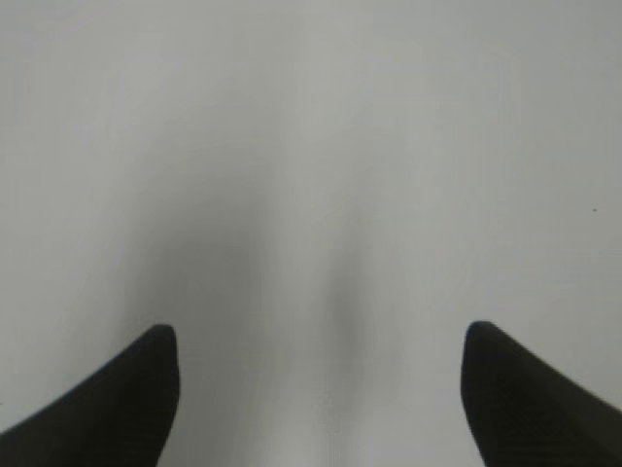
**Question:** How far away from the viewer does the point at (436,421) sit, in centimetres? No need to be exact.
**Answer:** Looks like 24 cm.

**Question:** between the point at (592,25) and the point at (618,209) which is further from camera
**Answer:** The point at (592,25) is further away.

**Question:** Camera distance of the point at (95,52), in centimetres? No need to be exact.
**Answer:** 31 cm, roughly.

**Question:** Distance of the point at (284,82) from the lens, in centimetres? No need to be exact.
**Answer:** 31 cm.

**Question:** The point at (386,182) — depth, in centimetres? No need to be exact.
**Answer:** Roughly 29 cm from the viewpoint.

